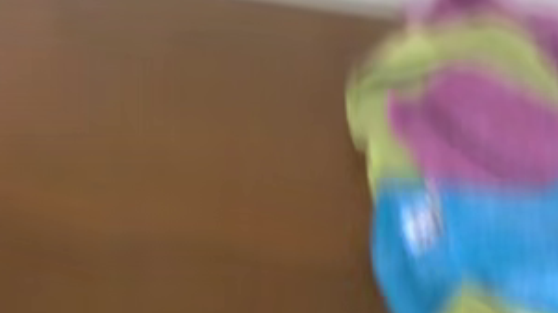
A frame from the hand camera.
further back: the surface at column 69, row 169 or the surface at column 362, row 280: the surface at column 69, row 169
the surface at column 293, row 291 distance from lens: 330 millimeters
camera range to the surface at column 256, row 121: 445 millimeters
